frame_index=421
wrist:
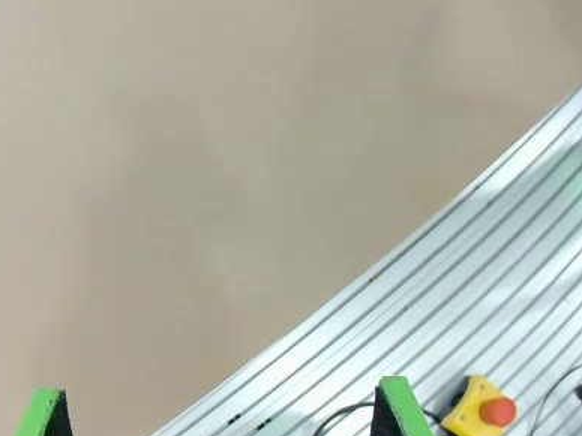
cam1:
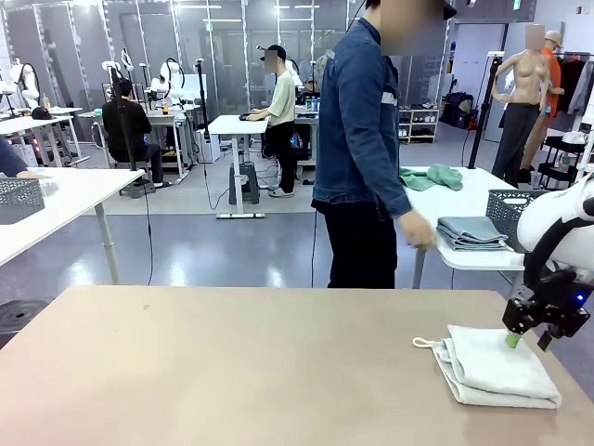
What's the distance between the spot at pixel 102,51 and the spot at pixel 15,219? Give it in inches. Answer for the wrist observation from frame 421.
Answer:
9.2
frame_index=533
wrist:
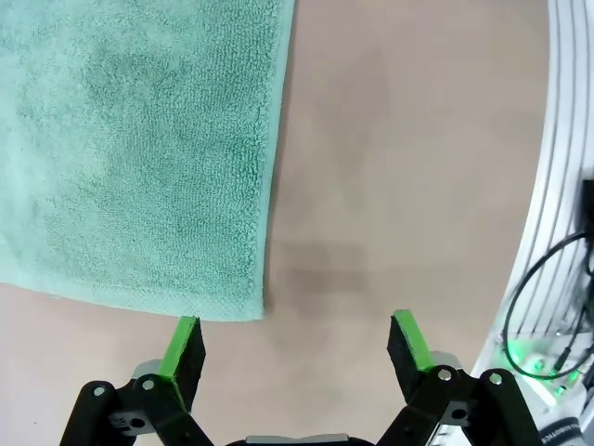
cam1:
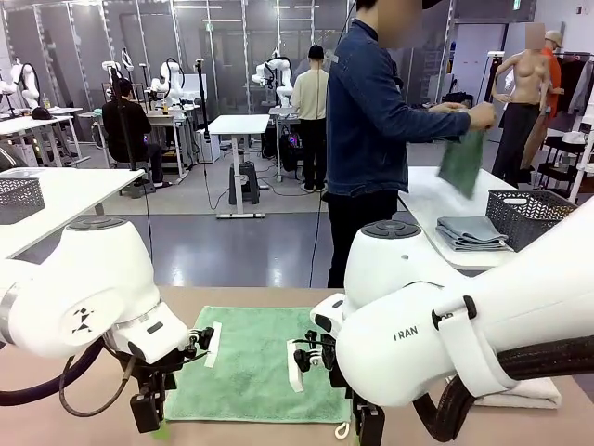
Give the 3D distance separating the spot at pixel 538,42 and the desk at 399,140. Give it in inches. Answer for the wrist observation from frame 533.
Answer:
4.7
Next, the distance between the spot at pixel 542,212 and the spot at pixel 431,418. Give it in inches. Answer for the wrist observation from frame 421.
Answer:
13.4
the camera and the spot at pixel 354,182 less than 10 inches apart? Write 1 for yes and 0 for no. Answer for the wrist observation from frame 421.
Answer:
0
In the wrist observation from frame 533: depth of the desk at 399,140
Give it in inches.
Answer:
6.6
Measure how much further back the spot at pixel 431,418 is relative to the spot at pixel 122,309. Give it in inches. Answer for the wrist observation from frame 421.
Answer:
4.7
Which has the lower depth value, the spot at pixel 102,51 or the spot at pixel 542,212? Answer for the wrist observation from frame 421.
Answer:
spot at pixel 102,51
